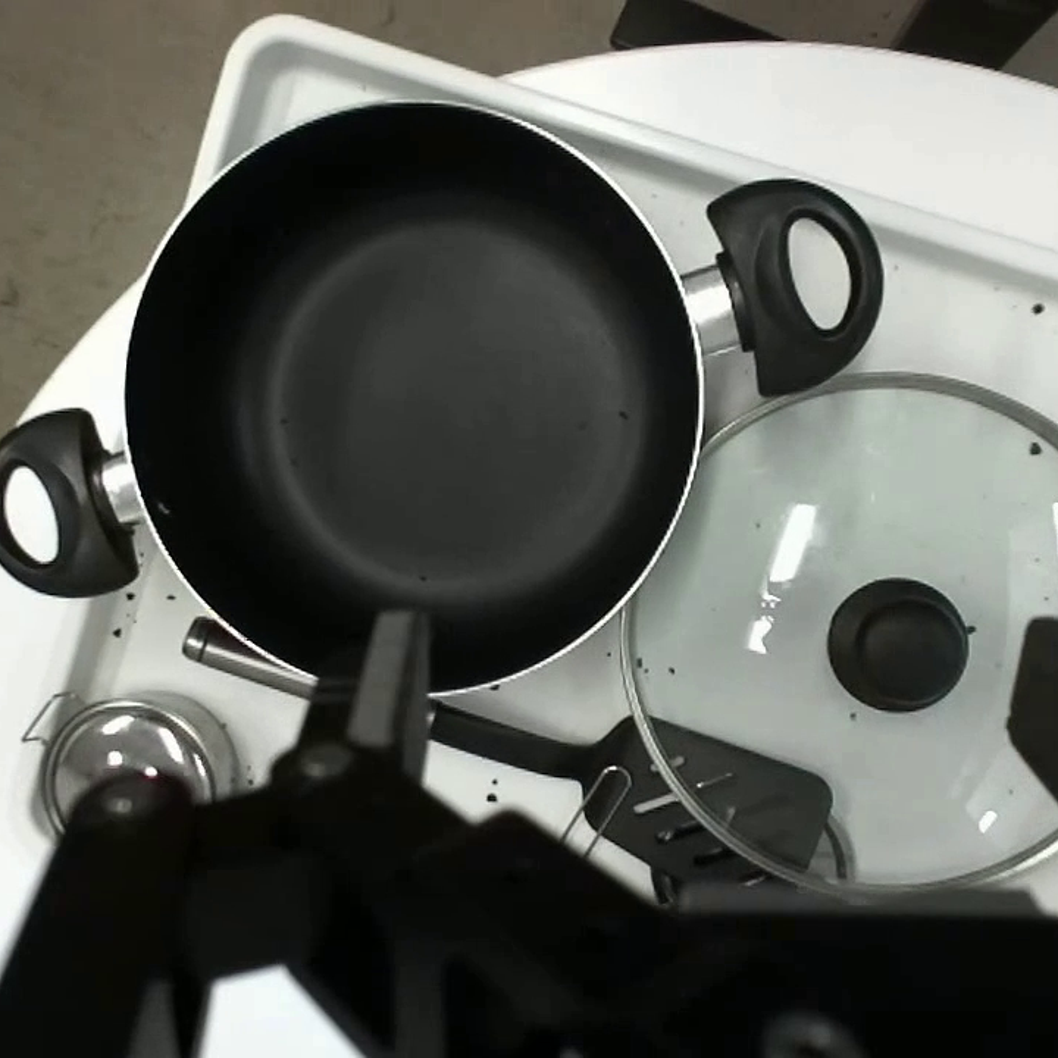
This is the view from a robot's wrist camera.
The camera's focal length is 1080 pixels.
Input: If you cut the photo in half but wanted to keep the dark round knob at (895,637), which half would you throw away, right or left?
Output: Left.
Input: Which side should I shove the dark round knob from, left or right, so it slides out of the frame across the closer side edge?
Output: Left.
